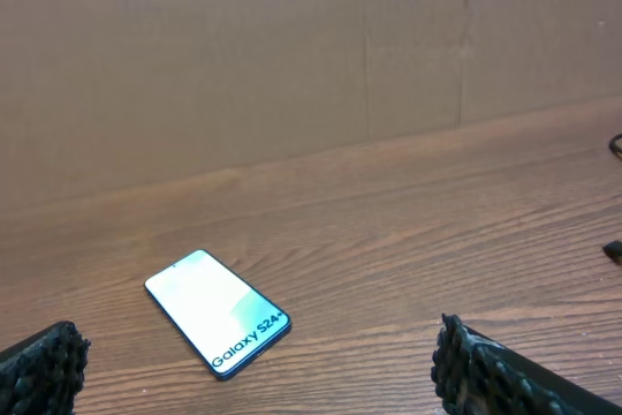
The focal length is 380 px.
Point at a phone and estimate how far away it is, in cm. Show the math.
Position in the image: (225, 317)
Edge pixels: (182, 334), (247, 283)
Size in the image = √((247 − 182)² + (334 − 283)²) = 83 px
Physical size ≈ 7.3 cm
Distance = focal length × physical size ÷ size in the image = 380 × 7.3 ÷ 83 = 33.4 cm
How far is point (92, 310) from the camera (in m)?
0.38
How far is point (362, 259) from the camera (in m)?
0.37
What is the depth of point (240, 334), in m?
0.30
